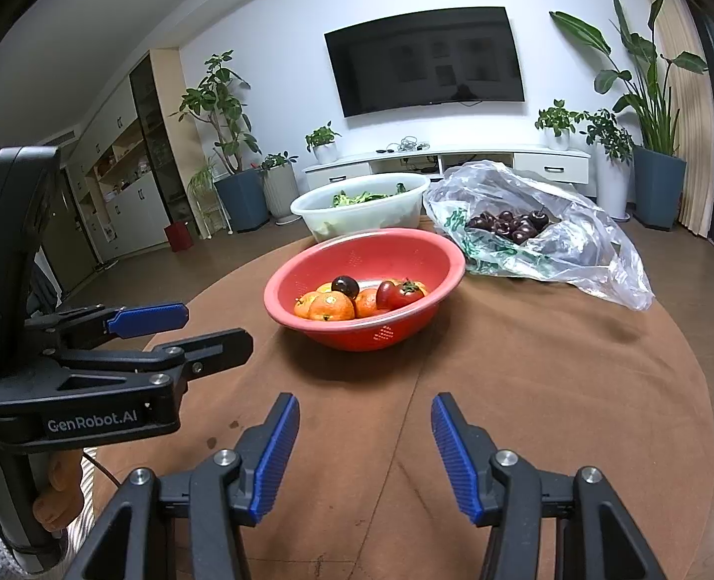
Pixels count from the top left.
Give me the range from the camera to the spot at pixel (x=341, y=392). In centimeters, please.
22.1 centimeters

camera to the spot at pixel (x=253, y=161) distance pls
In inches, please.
96.7 inches

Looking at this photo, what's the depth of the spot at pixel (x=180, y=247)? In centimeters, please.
283.9 centimeters

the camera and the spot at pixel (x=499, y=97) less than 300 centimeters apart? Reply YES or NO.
YES

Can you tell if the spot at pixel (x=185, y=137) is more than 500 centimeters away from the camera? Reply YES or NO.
NO

